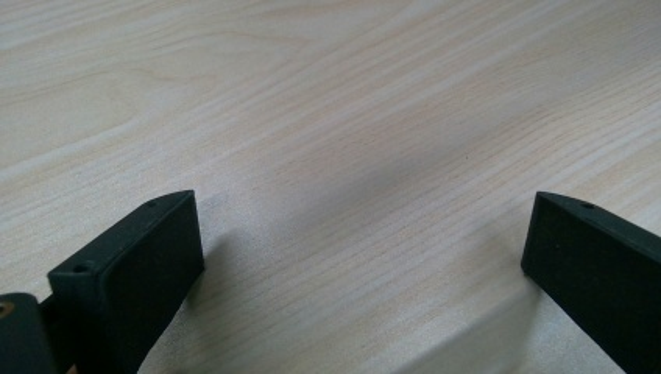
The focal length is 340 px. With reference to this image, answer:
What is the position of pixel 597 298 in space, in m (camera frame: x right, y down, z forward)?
(0.061, 0.025, 0.077)

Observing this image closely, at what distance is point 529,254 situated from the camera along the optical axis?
0.104m

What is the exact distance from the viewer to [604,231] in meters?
0.074

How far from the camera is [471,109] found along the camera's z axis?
17.7 cm

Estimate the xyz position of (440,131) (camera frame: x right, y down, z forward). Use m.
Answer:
(0.055, -0.028, 0.171)

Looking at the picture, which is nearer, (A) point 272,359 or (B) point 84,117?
(A) point 272,359

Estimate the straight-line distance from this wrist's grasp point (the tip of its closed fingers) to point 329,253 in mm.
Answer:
32

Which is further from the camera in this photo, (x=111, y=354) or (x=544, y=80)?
(x=544, y=80)

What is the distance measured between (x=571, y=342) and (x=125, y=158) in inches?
7.89

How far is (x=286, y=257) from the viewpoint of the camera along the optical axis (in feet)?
0.446

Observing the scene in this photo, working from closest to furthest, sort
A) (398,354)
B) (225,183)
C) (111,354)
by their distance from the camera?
(111,354) → (398,354) → (225,183)

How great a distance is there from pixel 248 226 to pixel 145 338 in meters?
0.073

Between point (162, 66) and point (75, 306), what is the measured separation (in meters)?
0.164

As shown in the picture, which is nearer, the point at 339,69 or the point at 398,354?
the point at 398,354

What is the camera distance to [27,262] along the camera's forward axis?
137 millimetres

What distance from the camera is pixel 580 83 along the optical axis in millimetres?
187

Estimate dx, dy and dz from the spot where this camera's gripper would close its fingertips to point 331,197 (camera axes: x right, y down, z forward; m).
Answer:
(-0.009, -0.003, 0.037)

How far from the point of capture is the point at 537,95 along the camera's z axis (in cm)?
18.3

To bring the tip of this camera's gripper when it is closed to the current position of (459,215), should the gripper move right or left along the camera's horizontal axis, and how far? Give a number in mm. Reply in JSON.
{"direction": "right", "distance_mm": 47}

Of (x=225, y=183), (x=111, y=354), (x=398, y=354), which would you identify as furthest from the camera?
(x=225, y=183)

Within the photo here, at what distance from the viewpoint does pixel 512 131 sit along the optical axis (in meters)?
0.170

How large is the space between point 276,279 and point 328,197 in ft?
0.138

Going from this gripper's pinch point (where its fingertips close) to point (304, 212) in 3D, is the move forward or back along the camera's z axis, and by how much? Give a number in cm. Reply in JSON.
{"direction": "forward", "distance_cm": 3.4}

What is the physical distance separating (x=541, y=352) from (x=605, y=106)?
0.135m

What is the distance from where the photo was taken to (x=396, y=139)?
16.6 centimetres

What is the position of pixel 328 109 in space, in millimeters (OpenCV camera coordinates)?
(-1, -40, 174)

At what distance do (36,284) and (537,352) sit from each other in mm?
194
